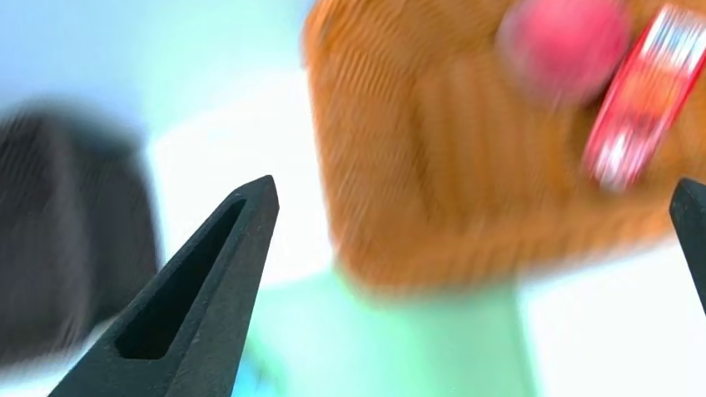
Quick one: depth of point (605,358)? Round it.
I'd say 12 in.
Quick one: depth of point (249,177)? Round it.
I'd say 19 in.
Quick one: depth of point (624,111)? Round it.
I'd say 10 in.
